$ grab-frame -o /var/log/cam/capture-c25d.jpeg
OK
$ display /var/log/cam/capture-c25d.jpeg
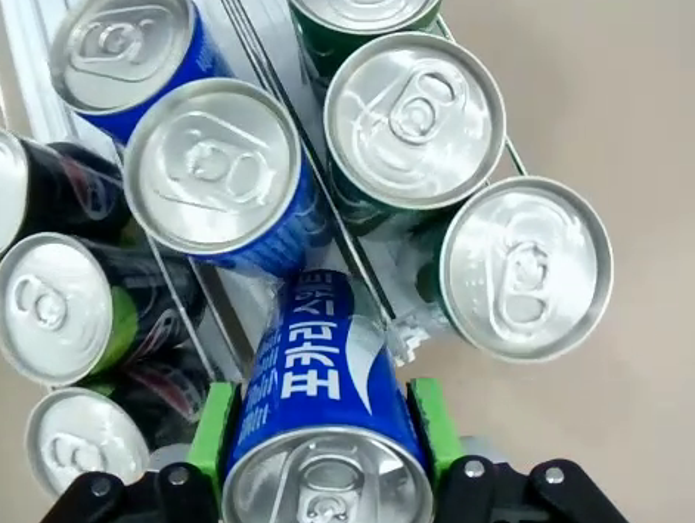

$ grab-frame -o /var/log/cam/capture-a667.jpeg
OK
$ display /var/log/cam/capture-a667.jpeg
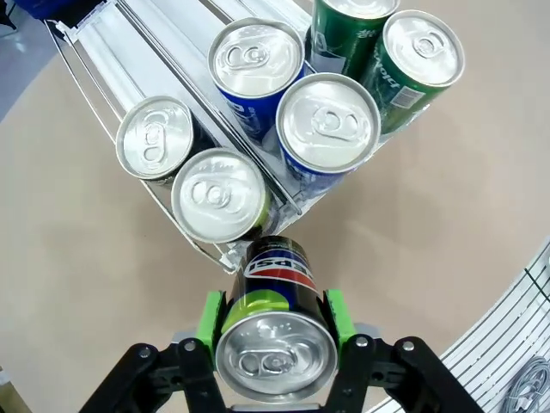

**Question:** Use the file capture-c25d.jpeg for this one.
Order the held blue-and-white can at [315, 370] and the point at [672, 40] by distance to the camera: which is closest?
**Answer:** held blue-and-white can at [315, 370]

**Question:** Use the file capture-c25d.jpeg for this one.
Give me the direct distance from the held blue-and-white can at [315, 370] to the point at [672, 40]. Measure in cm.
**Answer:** 32.2

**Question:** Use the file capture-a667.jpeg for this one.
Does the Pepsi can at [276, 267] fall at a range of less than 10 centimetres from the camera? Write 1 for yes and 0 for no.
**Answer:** 0

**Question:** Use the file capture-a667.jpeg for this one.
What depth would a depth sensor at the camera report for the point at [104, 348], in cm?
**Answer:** 29.8

